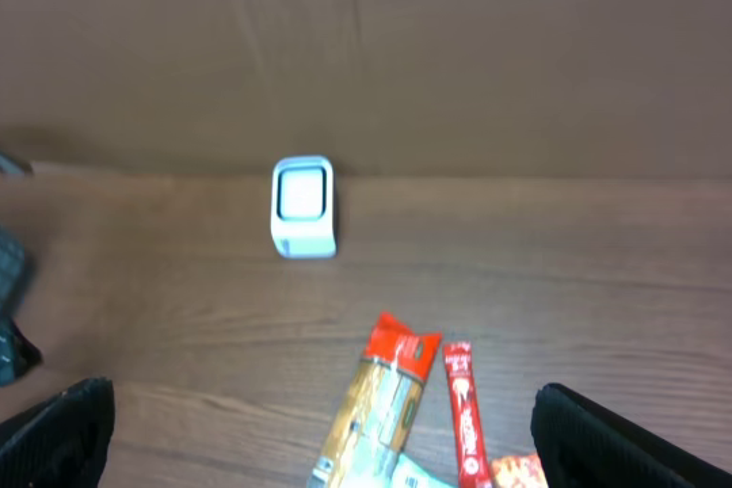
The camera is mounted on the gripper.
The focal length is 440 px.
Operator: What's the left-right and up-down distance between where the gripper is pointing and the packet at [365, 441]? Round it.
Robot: right by 4cm, down by 32cm
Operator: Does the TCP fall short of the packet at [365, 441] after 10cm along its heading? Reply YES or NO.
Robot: YES
